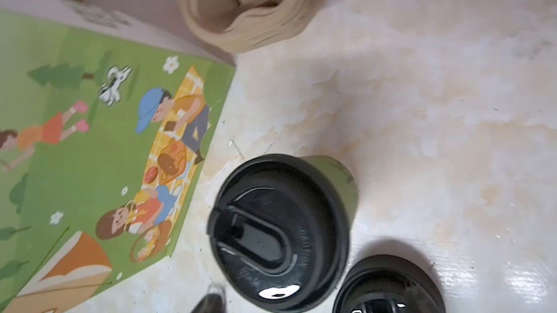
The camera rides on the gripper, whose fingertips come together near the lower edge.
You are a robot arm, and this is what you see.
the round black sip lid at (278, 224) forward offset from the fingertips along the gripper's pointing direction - 2.9 inches
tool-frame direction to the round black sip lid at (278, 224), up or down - Down
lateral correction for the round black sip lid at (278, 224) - Left
